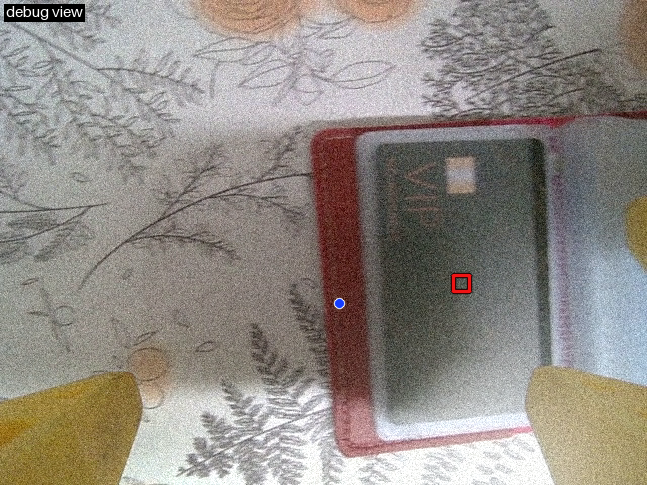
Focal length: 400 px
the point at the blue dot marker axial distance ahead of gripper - 3.7 cm.
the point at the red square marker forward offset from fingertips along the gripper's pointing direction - 3.4 cm.
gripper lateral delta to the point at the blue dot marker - Right by 0.2 cm.
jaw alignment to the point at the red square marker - Right by 3.9 cm, up by 0.8 cm.
